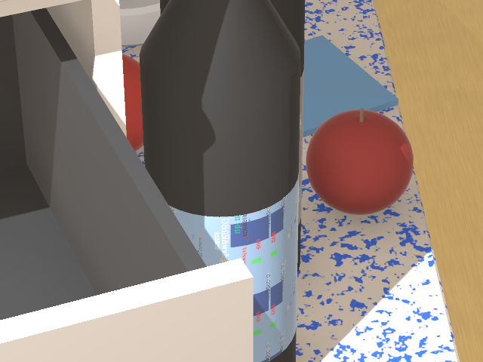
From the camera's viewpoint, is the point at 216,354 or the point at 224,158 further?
the point at 224,158

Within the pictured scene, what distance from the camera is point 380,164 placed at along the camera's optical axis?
1.18 meters

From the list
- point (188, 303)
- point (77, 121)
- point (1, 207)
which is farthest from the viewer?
point (1, 207)

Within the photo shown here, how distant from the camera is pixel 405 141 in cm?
119.9

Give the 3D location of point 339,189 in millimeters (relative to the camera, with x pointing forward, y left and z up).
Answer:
(1187, -67, -6)

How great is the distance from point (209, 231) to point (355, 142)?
0.23 m

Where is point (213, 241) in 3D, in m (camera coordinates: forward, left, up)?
(0.977, 0.016, -0.034)

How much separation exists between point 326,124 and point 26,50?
35.2cm

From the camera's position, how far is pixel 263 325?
3.354 ft

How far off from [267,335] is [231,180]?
121mm

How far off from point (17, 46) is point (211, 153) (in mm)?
118

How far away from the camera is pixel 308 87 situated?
1.34 m

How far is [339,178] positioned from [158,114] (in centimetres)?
26.5

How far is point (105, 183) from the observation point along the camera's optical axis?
31.45 inches

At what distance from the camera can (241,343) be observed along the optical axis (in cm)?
67.1

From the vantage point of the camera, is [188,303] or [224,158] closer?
[188,303]

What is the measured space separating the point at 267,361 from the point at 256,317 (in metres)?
0.04

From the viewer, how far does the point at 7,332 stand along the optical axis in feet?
2.06

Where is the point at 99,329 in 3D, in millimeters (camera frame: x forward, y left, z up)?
(639, 52, -54)

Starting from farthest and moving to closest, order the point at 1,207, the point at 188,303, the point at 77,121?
the point at 1,207
the point at 77,121
the point at 188,303

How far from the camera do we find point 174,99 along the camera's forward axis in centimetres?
92.9

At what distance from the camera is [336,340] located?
3.663 feet
